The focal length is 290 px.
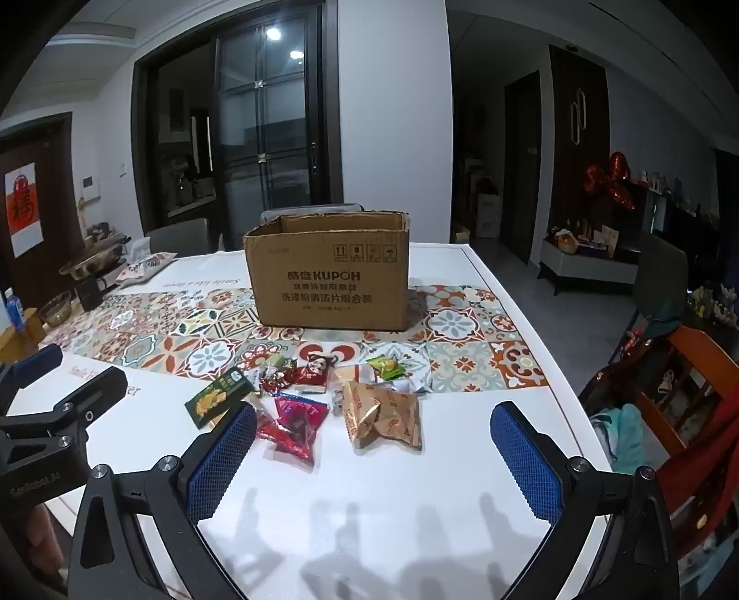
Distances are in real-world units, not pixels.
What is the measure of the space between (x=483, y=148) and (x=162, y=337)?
161.74 inches

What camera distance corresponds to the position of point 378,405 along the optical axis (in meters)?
0.25

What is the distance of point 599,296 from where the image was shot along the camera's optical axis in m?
2.04

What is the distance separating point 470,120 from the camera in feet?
11.00

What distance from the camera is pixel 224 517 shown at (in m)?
0.17

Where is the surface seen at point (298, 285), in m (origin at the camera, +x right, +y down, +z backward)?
(-0.100, -0.021, -0.397)

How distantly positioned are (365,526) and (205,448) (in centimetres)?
18.0

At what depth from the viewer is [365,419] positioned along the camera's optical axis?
0.24 meters

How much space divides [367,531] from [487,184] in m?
3.96

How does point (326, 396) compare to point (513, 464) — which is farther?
point (326, 396)

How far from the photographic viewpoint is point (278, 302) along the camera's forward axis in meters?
0.41

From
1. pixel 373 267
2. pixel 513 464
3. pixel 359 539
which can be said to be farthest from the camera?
pixel 373 267

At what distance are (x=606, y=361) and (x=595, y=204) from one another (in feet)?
5.04

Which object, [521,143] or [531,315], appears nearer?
[531,315]

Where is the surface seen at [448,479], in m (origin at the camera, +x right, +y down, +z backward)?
(0.071, 0.159, -0.211)

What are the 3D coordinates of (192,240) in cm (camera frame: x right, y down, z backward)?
(-70.1, -24.6, -95.8)

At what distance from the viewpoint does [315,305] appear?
0.41 meters

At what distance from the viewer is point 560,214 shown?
2.08m

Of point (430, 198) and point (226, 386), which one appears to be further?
point (430, 198)

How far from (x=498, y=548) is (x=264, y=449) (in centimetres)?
23.7

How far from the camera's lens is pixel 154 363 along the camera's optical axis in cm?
35.9

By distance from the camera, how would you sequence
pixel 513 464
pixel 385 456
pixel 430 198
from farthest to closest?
pixel 430 198
pixel 385 456
pixel 513 464

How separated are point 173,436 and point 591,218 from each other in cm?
303.4
